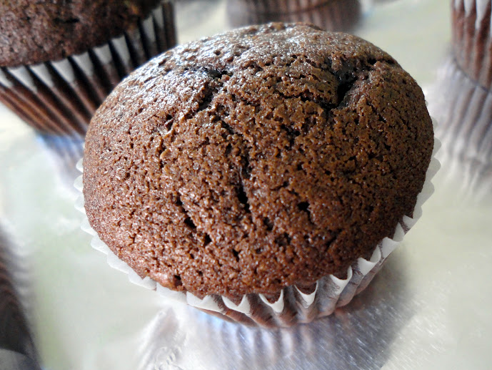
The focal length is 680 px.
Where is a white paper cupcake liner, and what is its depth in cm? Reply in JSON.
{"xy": [292, 294], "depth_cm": 13.0}
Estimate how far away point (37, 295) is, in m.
0.16
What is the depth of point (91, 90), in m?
0.18
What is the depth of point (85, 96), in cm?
18.2
